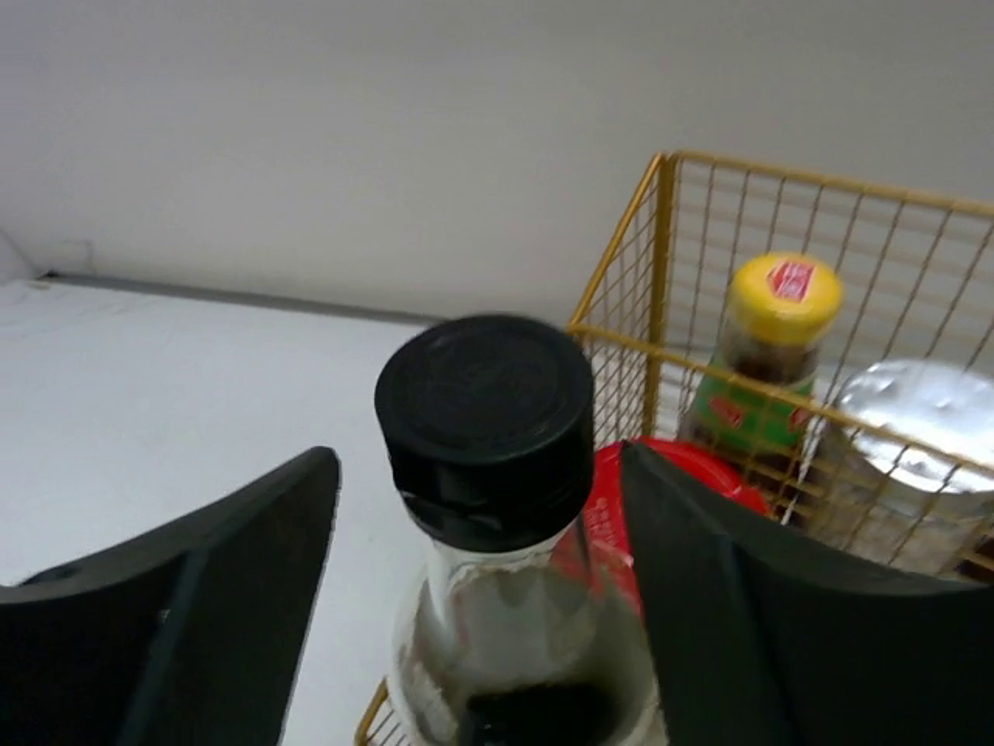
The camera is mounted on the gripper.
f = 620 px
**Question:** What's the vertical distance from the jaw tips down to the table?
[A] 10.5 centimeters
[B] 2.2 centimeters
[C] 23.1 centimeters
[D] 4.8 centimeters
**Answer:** C

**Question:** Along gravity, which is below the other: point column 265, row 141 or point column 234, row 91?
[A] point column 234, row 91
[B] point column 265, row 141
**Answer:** B

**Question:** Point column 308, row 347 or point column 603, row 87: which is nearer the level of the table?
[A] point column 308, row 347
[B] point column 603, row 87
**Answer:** A

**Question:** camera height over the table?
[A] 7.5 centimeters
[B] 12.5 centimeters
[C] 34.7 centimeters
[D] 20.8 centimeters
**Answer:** C

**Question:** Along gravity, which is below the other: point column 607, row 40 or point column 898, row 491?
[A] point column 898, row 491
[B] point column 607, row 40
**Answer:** A

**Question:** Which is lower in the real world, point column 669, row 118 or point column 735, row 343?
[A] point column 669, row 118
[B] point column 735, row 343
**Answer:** A

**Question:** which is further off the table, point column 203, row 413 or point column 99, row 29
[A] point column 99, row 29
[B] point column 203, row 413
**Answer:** A

